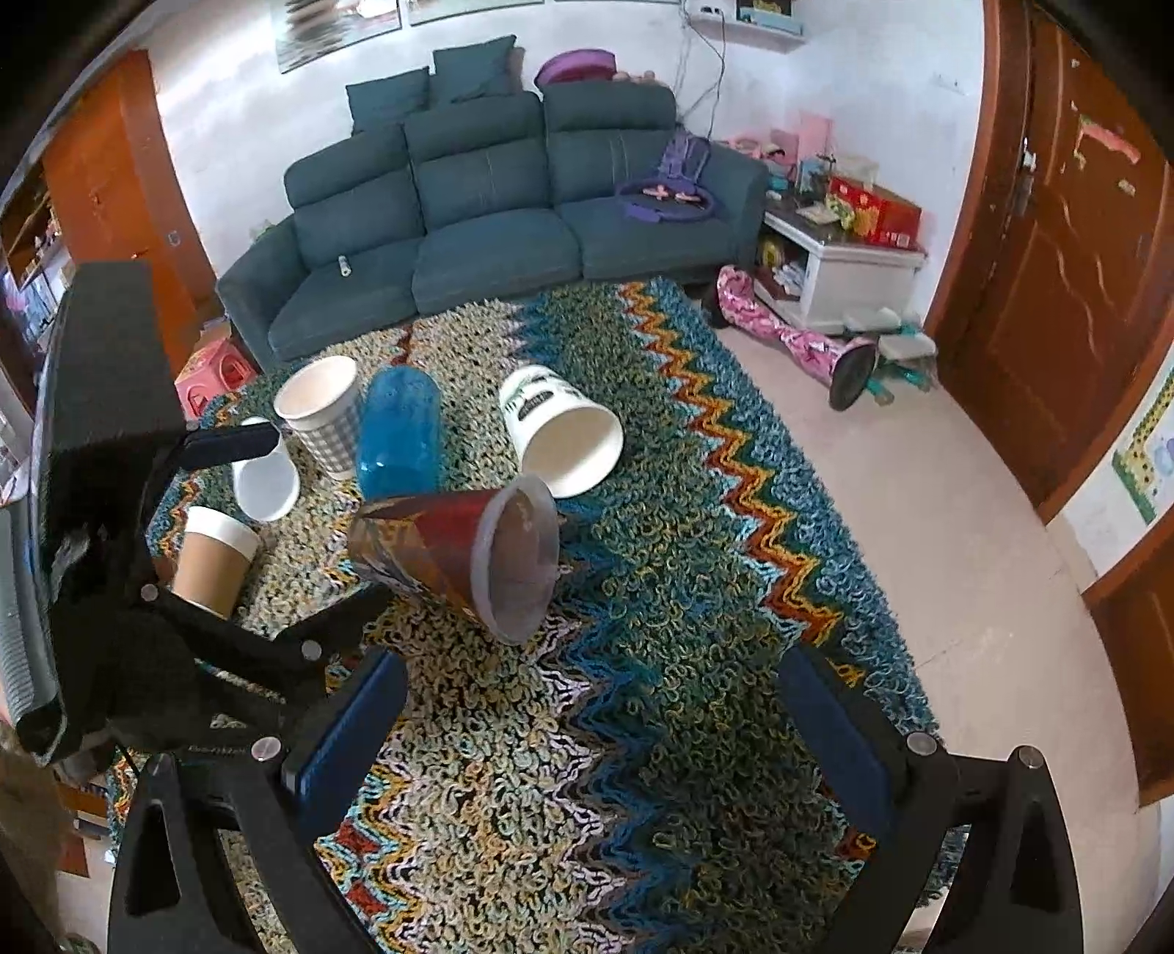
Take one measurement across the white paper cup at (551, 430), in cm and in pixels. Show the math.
Actual size ≈ 10.0 cm
Opposite edges: (499, 390), (608, 473)
Size in pixels = sqrt((608 - 499)^2 + (473 - 390)^2) = 137 px
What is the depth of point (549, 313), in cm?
46.4
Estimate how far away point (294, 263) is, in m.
1.36
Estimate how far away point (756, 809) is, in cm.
18.7
